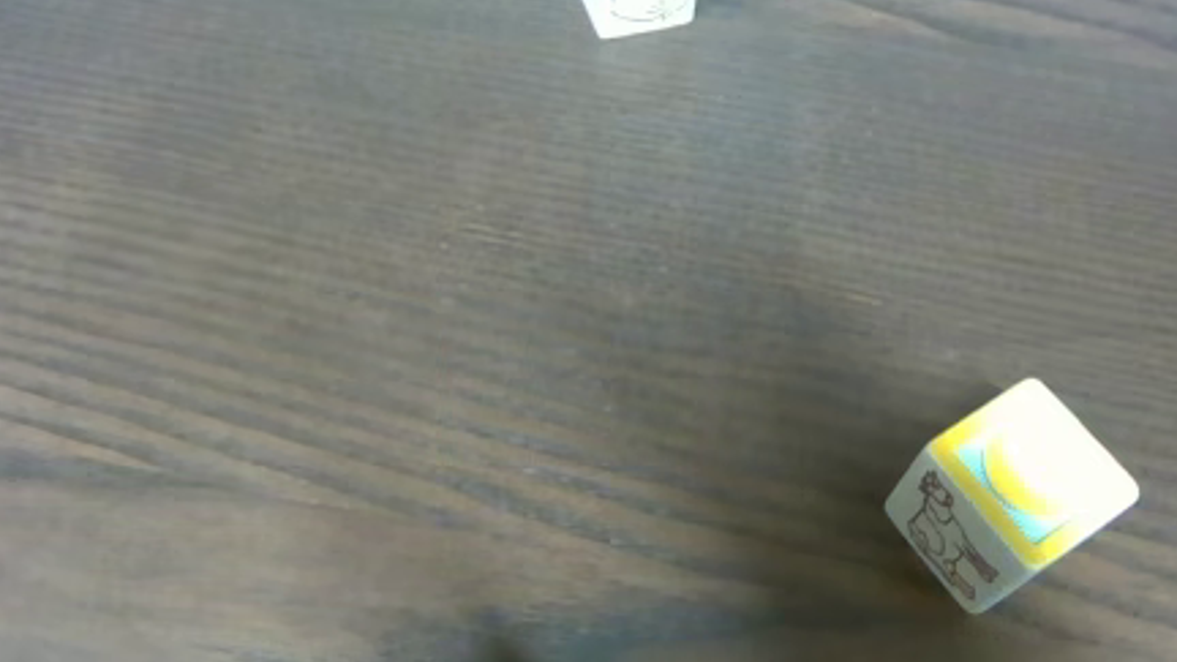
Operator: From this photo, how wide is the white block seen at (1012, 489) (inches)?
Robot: I'd say 1.6 in.
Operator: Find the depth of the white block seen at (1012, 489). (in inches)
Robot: The white block seen at (1012, 489) sits about 6.4 in away.
